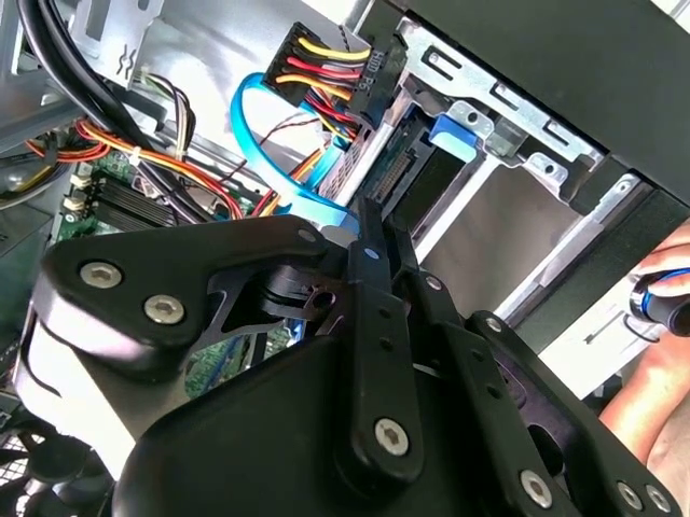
[request] Along the viewing direction, how far away is the spot at (333, 181) in cm?
[reply] 21.1 centimetres
[request] Checking: how far is the spot at (595, 424) from my camera right now in cm?
[reply] 9.2 centimetres
[request] depth of the spot at (127, 79)
In cm, please.
[reply] 22.8 centimetres
[request] How do the spot at (287, 301) and the spot at (57, 167) compare, which is closer to the camera?
[reply] the spot at (287, 301)
